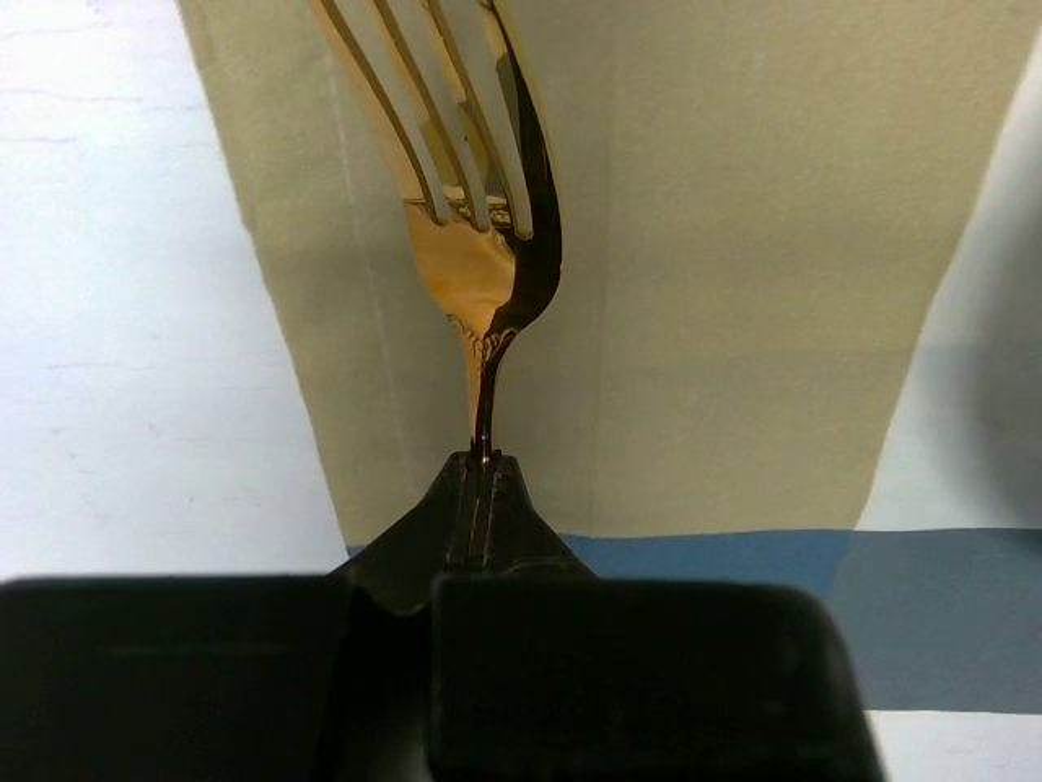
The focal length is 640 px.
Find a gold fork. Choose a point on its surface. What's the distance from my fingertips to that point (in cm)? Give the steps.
Where the fingertips would meet: pixel (485, 469), depth ~ 14.9 cm
Gold fork: pixel (432, 65), depth ~ 9.5 cm
Ahead = object depth - fingertip depth = 9.5 - 14.9 = -5.4 cm
Right of the fingertips ~ -0.6 cm
Down from the fingertips ~ -6.6 cm
Straight-line distance = sqrt(ahead**2 + right**2 + down**2) = sqrt((-5.4)**2 + (-0.6)**2 + (-6.6)**2) = 8.5 cm
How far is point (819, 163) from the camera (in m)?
0.121
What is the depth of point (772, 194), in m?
0.126
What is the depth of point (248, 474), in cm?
18.1
